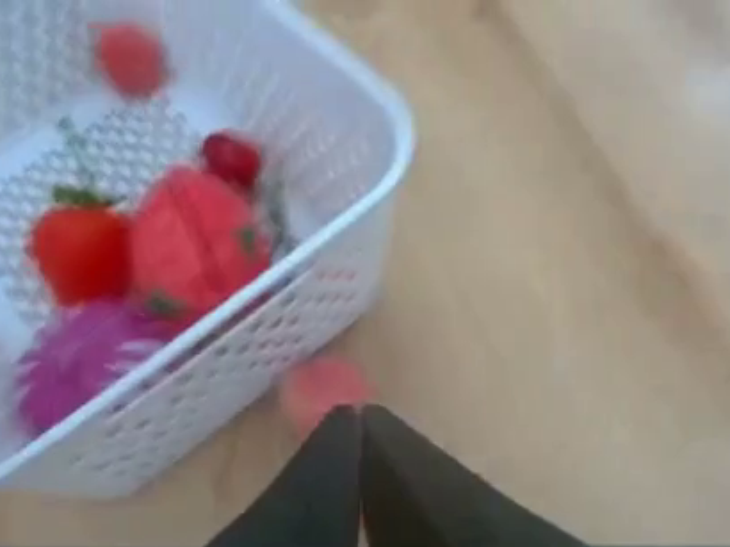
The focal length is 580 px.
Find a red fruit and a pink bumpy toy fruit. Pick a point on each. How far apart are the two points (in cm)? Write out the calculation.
Red fruit: pixel (230, 152), depth ≈ 22.3 cm
Pink bumpy toy fruit: pixel (104, 337), depth ≈ 18.6 cm
Gap in the image plane ≈ 7.9 cm
Depth gap = 22.3 − 18.6 = 3.7 cm
Total distance = √(gap in the image plane² + depth gap²) = √(7.9² + 3.7²) = 8.7 cm
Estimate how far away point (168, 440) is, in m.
0.18
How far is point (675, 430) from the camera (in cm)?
18.8
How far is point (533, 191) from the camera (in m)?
0.23
